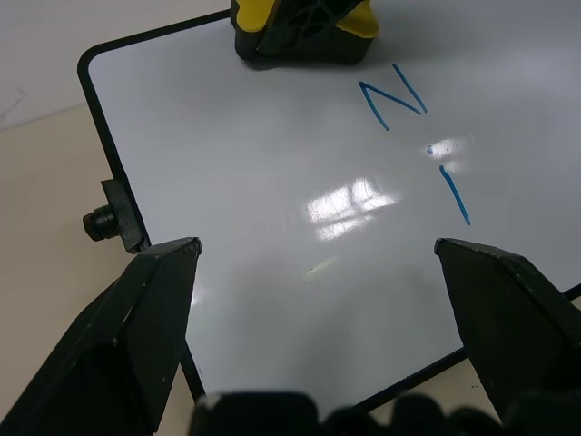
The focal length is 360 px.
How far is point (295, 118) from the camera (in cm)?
17.4
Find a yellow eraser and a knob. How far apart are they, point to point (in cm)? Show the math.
Yellow eraser: pixel (305, 26), depth ≈ 15.4 cm
Knob: pixel (103, 222), depth ≈ 15.0 cm
Difference across the image ≈ 12.0 cm
Depth difference = 15.4 - 15.0 = 0.4 cm
Total distance = √(difference across the image² + depth difference²) = √(12.0² + 0.4²) = 12.0 cm
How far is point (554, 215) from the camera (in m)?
0.17
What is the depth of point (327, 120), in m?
0.17
